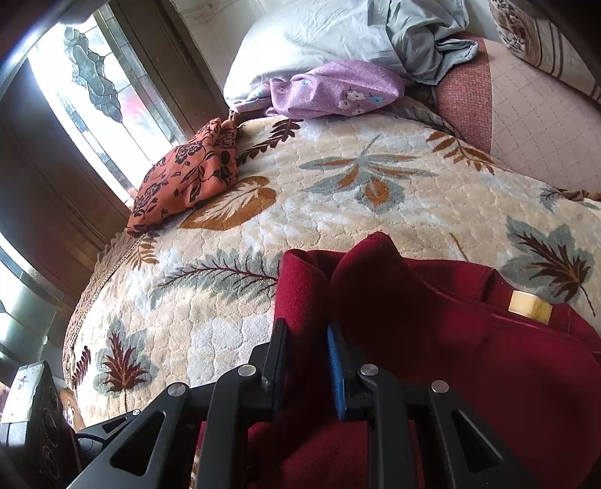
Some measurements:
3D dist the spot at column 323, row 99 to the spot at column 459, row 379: 14.5 in
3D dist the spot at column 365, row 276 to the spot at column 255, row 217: 7.2 in
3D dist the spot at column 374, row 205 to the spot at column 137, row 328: 13.0 in
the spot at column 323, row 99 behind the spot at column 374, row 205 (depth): 1.6 in
